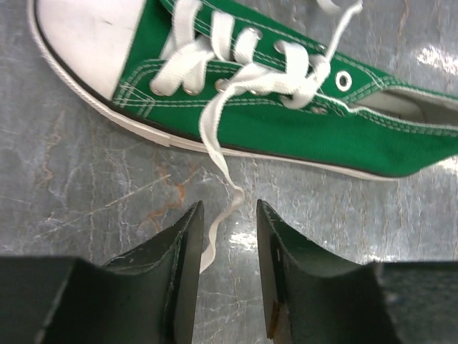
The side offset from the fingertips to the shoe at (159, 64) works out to 3 cm left.
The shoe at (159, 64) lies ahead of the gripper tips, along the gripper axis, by 5 cm.
